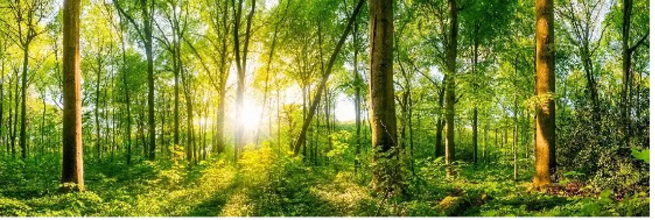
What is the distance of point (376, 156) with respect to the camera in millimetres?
7082

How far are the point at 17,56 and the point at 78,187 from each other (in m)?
23.6

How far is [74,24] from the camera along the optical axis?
907cm

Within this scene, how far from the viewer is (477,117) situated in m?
25.4

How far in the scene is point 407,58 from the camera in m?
22.8

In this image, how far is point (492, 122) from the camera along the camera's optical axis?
83.5 ft

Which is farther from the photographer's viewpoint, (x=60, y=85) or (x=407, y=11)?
(x=60, y=85)

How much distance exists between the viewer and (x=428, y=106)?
15.2m

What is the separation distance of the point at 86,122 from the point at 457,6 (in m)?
33.2

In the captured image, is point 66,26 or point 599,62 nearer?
point 66,26

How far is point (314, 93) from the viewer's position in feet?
111

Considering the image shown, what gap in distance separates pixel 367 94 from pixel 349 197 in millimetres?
13917

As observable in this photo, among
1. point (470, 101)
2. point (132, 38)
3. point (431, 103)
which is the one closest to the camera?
point (470, 101)

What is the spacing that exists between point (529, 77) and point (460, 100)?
313 cm

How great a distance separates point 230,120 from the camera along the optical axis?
40.0m

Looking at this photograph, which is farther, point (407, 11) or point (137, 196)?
point (407, 11)

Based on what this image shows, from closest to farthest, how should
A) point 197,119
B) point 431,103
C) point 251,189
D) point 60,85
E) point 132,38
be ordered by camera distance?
point 251,189 < point 431,103 < point 132,38 < point 60,85 < point 197,119

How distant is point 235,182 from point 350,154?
679cm

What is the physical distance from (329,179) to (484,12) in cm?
940

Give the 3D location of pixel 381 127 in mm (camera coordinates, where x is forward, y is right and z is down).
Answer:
(7418, 964, 312)

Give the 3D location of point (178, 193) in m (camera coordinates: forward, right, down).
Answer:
(9.47, -3.39, 1.91)

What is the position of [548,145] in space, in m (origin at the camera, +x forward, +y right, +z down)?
(9.37, 4.98, 0.79)

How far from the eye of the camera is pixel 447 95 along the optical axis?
48.4ft
